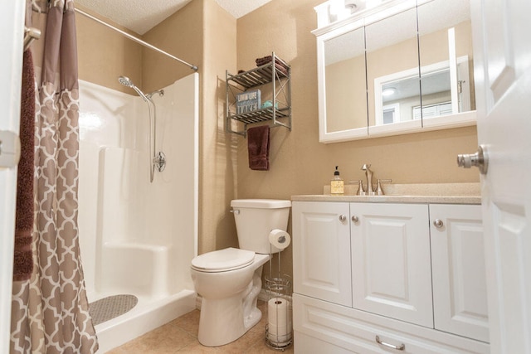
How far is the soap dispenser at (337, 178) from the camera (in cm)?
161.4
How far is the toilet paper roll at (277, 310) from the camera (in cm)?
142.6
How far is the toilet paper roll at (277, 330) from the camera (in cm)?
142.4
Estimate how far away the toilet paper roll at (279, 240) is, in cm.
155.6
